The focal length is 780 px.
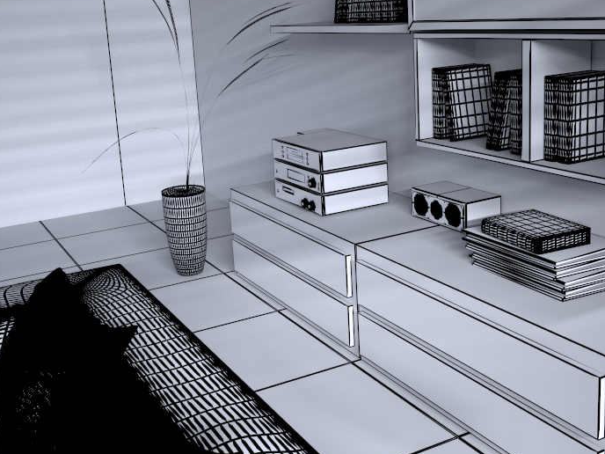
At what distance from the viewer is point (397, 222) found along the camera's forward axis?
3.08 meters

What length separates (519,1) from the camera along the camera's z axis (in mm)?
2249

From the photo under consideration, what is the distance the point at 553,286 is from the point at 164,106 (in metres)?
3.71

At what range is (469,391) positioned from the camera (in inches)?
93.2

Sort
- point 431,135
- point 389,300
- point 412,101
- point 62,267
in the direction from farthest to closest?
1. point 62,267
2. point 412,101
3. point 431,135
4. point 389,300

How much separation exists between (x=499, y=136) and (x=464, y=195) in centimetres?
45

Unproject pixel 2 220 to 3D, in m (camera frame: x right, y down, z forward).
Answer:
(-1.97, -0.04, 5.04)

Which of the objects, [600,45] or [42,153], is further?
[42,153]

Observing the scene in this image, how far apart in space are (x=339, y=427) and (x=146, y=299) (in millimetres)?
792

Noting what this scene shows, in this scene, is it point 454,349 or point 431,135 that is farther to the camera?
point 431,135

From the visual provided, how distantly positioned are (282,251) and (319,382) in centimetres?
71

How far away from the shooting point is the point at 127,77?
5.22 metres

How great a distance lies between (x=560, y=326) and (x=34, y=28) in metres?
3.98

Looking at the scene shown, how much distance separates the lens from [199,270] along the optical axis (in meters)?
3.93

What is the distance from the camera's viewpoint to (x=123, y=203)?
5412 millimetres

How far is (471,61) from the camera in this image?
2.87m

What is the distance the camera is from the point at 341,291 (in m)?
2.94

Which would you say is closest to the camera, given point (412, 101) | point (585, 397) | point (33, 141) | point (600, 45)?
point (585, 397)

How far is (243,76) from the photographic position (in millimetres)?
4747

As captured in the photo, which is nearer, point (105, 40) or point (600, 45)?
point (600, 45)

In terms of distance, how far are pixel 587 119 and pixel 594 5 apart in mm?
394

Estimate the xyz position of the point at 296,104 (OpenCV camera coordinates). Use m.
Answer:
(-0.03, -0.67, 4.20)

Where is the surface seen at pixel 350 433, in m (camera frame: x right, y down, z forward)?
(0.15, 0.64, 2.48)
